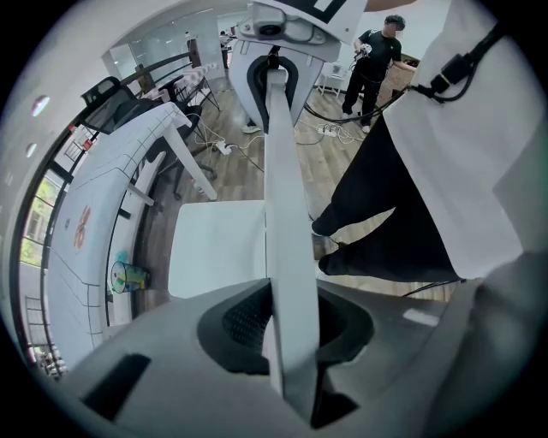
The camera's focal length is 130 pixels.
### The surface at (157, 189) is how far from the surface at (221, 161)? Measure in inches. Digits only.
31

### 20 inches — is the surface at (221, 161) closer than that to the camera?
No.

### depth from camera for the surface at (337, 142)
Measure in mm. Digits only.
1389

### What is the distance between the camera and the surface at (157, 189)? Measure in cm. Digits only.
109

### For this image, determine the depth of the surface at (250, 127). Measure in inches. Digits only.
56

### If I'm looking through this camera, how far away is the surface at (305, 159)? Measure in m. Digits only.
1.24

